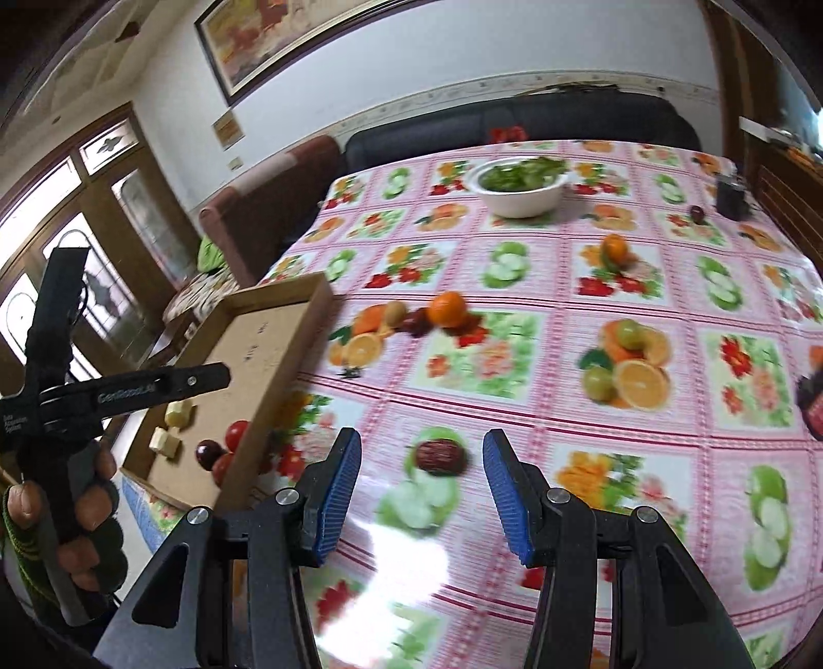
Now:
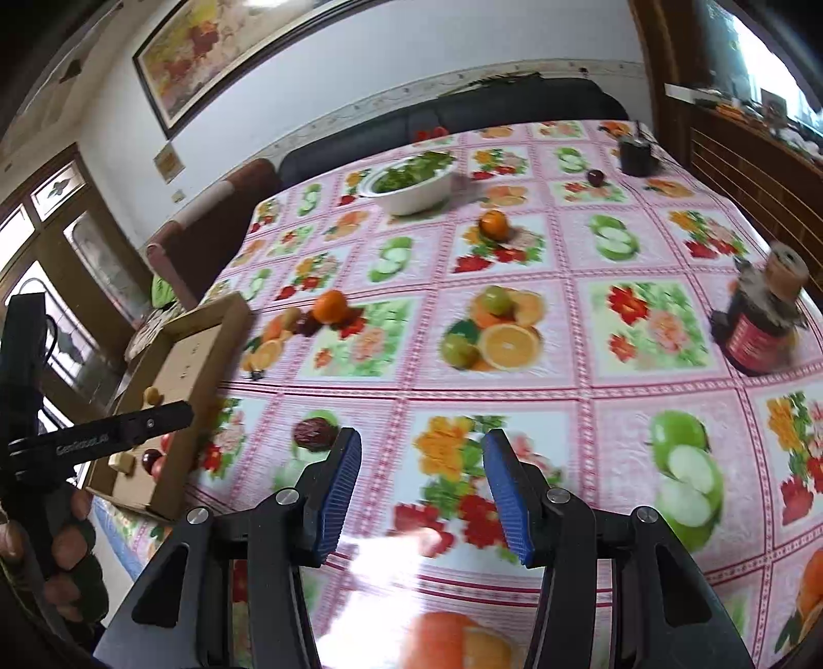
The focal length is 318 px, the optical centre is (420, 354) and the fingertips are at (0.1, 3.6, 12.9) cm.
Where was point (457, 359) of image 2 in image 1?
[598, 392]
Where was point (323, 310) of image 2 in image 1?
[441, 311]
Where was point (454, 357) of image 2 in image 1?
[597, 390]
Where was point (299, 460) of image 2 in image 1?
[415, 483]
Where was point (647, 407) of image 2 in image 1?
[748, 460]
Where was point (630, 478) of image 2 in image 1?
[733, 523]
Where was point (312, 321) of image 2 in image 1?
[423, 321]
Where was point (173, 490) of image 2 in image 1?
[237, 493]
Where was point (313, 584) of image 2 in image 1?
[432, 622]
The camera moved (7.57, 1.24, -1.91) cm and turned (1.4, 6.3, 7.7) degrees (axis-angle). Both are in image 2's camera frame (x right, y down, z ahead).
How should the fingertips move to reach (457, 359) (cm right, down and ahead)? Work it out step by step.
Match in image 1: (598, 392)
Lens distortion: too large to triangulate
Depth by eye ≈ 21.8 cm
Right of the camera = (x - centre x) · depth / focal length = (457 - 420) · 21.8 / 318 = 2.5 cm
Down from the camera = (y - centre y) · depth / focal length = (359 - 354) · 21.8 / 318 = 0.3 cm
From the fingertips = (right, down, depth) - fingertips = (2.5, 0.3, 21.8) - (0.1, 3.6, 12.9) = (2.4, -3.3, 8.9) cm
Between the fingers? no
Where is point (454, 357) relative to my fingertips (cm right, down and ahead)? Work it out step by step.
Match in image 1: (597, 390)
Lens distortion: too large to triangulate
Depth by eye ≈ 21.8 cm
Right of the camera = (x - centre x) · depth / focal length = (454 - 420) · 21.8 / 318 = 2.3 cm
Down from the camera = (y - centre y) · depth / focal length = (357 - 354) · 21.8 / 318 = 0.2 cm
From the fingertips = (right, down, depth) - fingertips = (2.3, 0.2, 21.8) - (0.1, 3.6, 12.9) = (2.2, -3.4, 8.9) cm
Between the fingers? no
